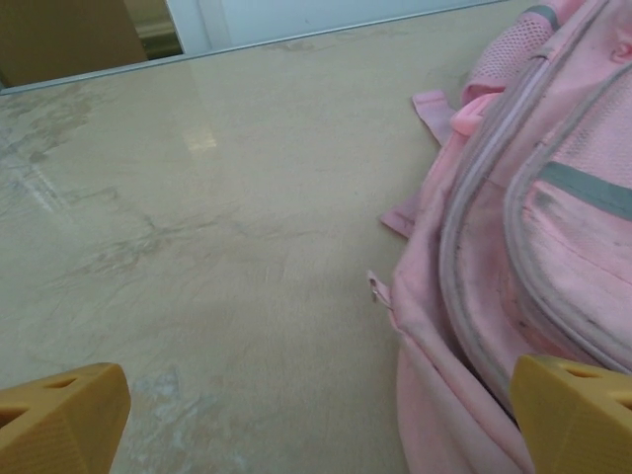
camera to the point at 146,238 distance pls
Answer in centimetres. Just the number. 23.9
please estimate depth for the point at 260,86
Answer in centimetres. Just the number. 34.3
Is the point at 549,338 further back in the scene than the point at 197,340? Return a boolean. false
How far into the scene is the point at 181,422, counting from the camera in centimetres? Just the number. 16.8
Could you tell me how far apart the point at 615,61 and the point at 346,340 really are in centimetres? Just the number. 18.7
